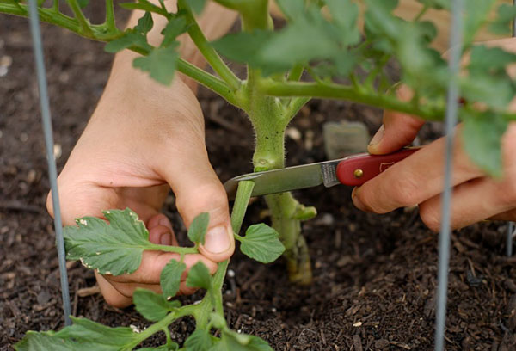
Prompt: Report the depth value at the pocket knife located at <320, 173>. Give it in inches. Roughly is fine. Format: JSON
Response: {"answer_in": 21}

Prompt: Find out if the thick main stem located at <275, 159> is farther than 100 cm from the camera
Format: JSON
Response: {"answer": false}

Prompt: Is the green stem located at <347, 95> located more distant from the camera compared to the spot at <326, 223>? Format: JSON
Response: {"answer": false}

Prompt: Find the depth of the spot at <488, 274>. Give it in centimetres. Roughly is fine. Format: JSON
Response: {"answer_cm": 58}

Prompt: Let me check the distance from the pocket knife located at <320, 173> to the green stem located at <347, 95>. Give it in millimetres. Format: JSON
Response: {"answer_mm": 125}

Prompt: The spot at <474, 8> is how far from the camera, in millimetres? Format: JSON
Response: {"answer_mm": 404}

